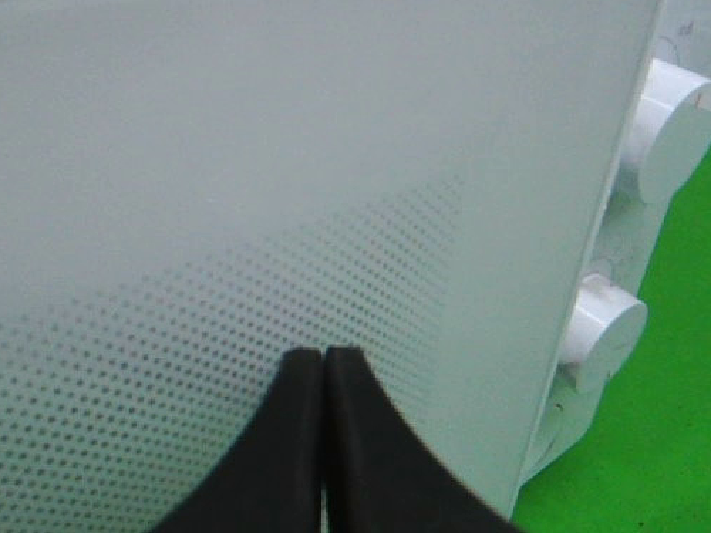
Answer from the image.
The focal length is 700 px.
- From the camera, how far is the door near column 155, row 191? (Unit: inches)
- Approx. 3.6 inches.
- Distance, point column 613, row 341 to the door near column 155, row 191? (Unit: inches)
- Approx. 7.3 inches.
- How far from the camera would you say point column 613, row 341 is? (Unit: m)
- Approx. 0.237 metres.
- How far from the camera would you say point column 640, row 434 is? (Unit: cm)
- Approx. 36.3 centimetres.
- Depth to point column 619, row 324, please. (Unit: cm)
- Approx. 23.3 centimetres.
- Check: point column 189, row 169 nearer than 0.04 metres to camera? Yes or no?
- No.
